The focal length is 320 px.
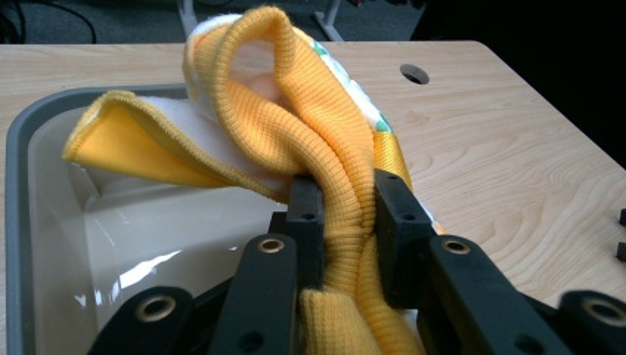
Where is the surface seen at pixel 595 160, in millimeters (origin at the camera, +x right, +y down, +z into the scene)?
(430, -26, 483)

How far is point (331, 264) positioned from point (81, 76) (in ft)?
1.129

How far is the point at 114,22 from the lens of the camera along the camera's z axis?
1.371 metres

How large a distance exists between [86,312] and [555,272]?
1.342 feet

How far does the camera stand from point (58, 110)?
18.8 cm

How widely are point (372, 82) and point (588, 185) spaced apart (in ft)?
1.085

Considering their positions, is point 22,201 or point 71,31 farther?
point 71,31

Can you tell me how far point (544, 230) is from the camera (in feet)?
1.187

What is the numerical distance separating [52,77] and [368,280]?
1.179ft

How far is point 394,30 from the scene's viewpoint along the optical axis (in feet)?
6.726

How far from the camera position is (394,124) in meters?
0.401

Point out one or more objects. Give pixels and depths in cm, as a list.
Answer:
- cloth (296,111): 9.8 cm

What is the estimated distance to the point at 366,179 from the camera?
95mm

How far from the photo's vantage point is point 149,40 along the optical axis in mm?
1368

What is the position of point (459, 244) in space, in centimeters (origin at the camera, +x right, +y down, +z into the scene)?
(3.2, 1.5, 7.1)

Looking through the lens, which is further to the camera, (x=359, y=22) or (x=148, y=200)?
(x=359, y=22)

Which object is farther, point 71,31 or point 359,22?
point 359,22

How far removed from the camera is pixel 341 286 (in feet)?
0.285
